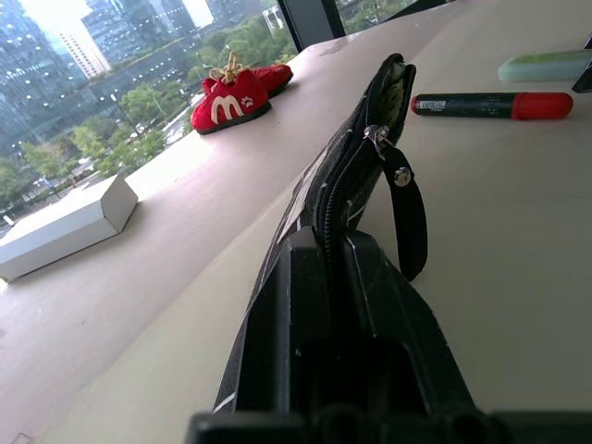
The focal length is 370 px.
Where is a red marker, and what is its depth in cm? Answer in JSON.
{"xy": [492, 105], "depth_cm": 25.3}
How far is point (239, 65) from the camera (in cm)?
47.6
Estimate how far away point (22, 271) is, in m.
0.39
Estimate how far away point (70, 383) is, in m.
0.22
